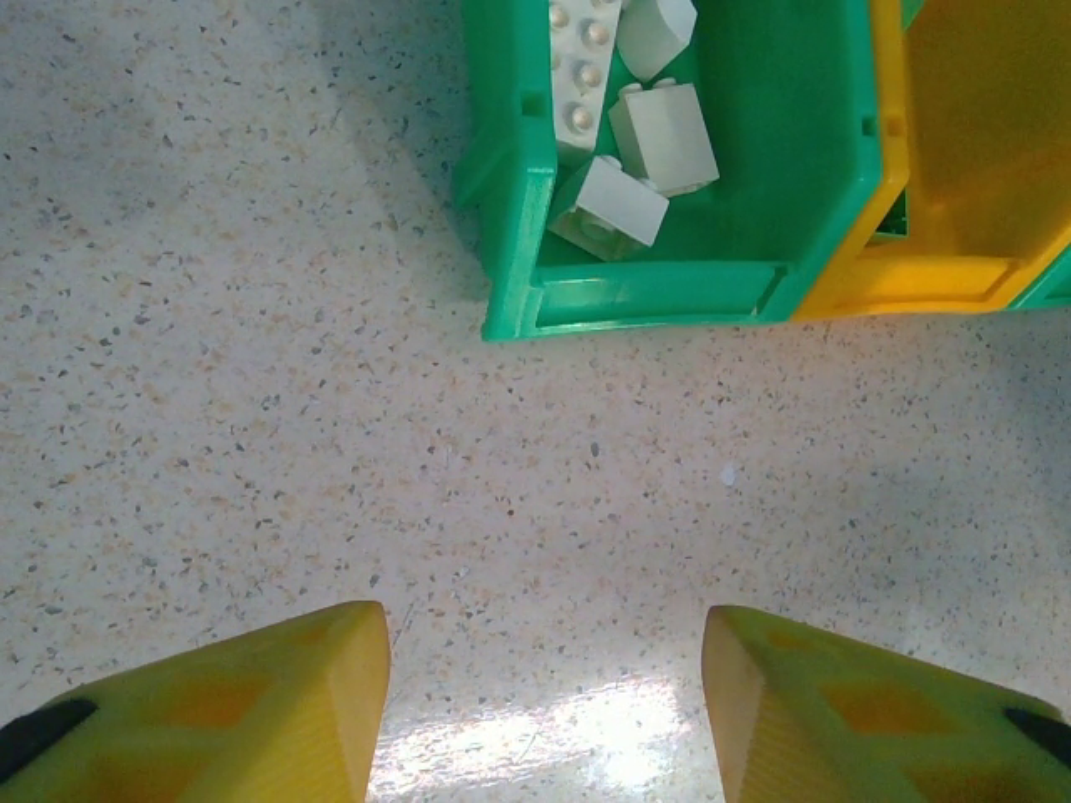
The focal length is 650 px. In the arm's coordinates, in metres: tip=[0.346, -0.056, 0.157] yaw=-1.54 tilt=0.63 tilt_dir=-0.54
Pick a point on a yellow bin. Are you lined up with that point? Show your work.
Yellow bin: at (988, 59)
Where the gripper would land if lowered straight down: (393, 515)
Error right in the picture ≈ 0.246 m
Error up in the picture ≈ 0.193 m
Picture right, in the arm's axes = (cos(yaw), sin(yaw)) = (cos(-1.54), sin(-1.54)) = (0.031, -1.000)
Picture up, in the arm's axes = (-sin(yaw), cos(yaw)) = (1.000, 0.031)
Move = error right × picture right + error up × picture up = 0.246 × (0.031, -1.000) + 0.193 × (1.000, 0.031) = (0.201, -0.240) m
New position = tip + move = (0.346, -0.056) + (0.201, -0.240) = (0.547, -0.296) m
Distance to move = √(0.201² + (-0.240)²) = 0.313 m
Lined up (within 0.02 m)? 0.313 ≥ 0.02, so no
